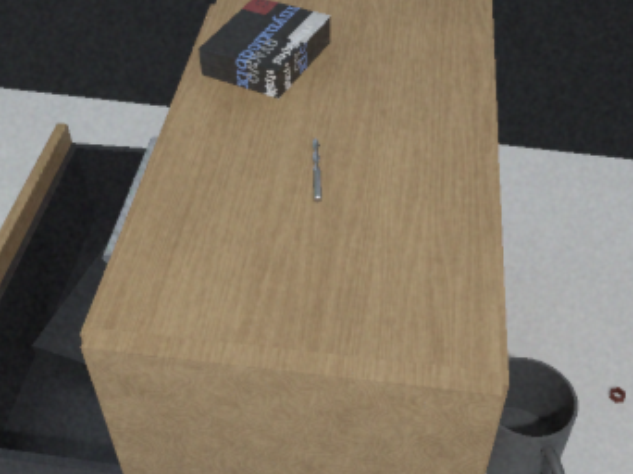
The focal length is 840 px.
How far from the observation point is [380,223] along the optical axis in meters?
0.54

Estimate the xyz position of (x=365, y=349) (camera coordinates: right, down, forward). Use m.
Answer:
(0.027, 0.062, 0.475)

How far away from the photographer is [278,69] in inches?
24.29

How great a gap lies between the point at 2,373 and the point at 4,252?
113 mm

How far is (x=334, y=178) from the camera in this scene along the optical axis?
22.54 inches

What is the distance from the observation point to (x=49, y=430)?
2.568 ft

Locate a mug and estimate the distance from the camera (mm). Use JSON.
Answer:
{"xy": [533, 415], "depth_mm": 813}

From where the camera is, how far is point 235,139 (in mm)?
602

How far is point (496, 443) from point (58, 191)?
0.49 meters

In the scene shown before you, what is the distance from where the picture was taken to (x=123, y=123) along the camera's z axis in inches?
44.50

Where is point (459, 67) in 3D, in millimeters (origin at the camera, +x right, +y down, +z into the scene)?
(110, -131, 659)

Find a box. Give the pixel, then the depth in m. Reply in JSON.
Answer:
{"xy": [265, 47], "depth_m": 0.637}

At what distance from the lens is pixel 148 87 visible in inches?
98.75

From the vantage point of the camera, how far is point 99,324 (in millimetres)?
486
